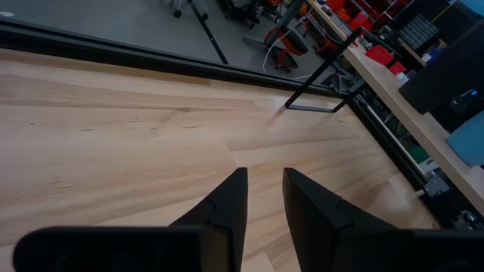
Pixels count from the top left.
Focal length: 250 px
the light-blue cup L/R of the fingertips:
right
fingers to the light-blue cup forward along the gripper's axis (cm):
23
